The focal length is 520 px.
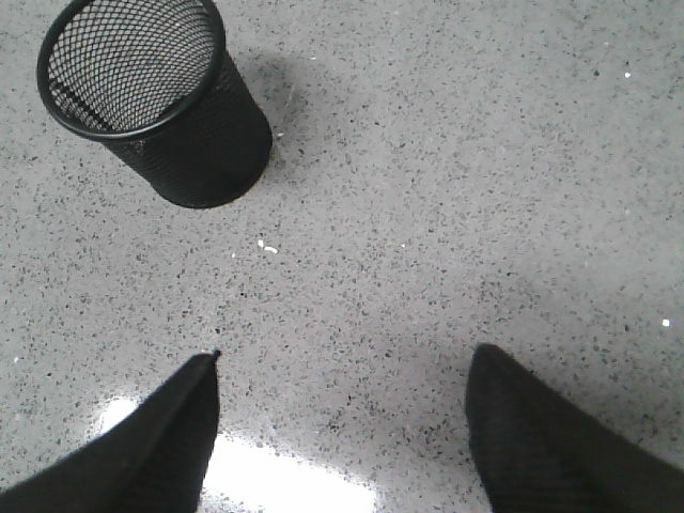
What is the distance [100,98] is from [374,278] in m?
0.18

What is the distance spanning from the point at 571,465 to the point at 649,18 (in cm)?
33.8

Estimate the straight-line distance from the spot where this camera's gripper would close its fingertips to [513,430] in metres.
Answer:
0.04

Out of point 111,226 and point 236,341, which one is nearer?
point 236,341

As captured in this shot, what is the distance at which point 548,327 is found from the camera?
0.27 metres

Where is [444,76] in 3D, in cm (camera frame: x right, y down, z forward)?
(6.1, -10.5, 32.6)

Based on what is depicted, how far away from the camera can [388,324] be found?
28.4cm

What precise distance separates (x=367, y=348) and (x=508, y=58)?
0.20m

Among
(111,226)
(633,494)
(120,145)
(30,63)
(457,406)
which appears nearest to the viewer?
(633,494)

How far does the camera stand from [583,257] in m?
0.28

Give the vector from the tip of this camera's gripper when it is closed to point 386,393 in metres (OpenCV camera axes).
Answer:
(0.020, 0.046, 0.156)

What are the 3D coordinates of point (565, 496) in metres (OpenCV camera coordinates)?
(0.029, 0.033, 0.070)

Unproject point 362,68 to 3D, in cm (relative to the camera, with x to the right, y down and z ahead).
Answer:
(1.1, -11.3, 33.5)

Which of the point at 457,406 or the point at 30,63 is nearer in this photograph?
the point at 457,406

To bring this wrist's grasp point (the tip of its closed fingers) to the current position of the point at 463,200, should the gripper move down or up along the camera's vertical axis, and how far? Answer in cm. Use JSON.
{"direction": "up", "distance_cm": 5.8}

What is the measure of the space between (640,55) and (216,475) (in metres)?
0.34

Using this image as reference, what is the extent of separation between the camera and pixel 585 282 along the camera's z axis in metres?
0.28

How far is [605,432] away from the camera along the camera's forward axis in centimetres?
7.8

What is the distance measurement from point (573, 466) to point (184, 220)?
0.28 m

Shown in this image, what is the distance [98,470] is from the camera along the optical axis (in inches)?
2.80

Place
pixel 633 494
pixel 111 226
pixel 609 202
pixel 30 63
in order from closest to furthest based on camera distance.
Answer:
pixel 633 494
pixel 609 202
pixel 111 226
pixel 30 63

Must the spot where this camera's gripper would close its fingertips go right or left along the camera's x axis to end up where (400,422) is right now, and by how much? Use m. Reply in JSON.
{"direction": "right", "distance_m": 0.027}

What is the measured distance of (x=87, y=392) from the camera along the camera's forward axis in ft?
0.96

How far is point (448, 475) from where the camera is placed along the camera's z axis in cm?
25.9

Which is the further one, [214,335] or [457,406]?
[214,335]

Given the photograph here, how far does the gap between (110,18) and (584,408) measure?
304mm

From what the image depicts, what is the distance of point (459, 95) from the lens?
32.0 centimetres
